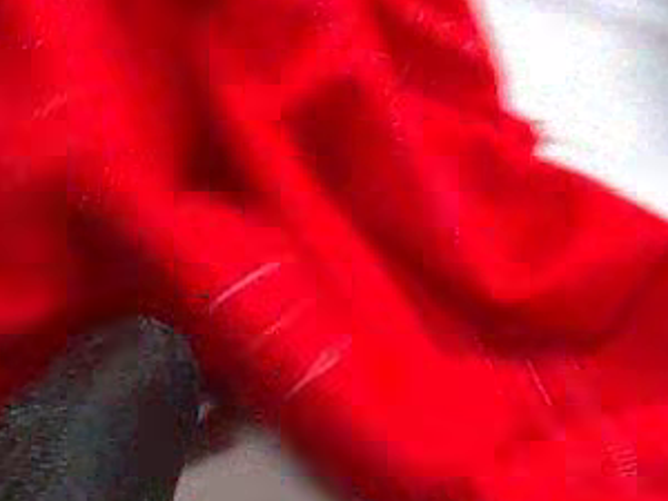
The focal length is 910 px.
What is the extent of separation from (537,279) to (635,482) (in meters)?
0.041

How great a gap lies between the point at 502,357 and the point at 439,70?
0.061 m

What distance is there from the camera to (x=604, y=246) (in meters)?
0.163

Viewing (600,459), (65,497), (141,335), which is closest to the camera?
(65,497)

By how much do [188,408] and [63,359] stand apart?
0.056ft

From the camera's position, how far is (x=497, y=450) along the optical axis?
0.157 meters

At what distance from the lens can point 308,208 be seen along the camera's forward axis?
15.5cm

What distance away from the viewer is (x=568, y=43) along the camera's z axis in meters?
0.239

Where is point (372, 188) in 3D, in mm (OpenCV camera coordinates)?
(7, -11, 163)

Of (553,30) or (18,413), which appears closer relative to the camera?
(18,413)

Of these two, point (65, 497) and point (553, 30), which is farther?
point (553, 30)

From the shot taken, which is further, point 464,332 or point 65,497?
point 464,332

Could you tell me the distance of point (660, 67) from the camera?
0.246 meters

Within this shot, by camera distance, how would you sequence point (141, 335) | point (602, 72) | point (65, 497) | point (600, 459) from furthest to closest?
1. point (602, 72)
2. point (600, 459)
3. point (141, 335)
4. point (65, 497)

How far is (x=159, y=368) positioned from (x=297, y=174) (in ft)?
0.246

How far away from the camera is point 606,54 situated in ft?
0.793

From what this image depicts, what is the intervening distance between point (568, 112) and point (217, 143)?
102 millimetres

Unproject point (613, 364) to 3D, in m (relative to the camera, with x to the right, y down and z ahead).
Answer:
(0.053, 0.022, 0.171)

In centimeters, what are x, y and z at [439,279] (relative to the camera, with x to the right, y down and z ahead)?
(1.9, 0.5, 16.2)

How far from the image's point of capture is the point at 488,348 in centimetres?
16.7

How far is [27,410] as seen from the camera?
2.94 inches

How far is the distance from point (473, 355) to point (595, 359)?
0.025 meters

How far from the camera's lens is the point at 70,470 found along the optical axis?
0.220ft
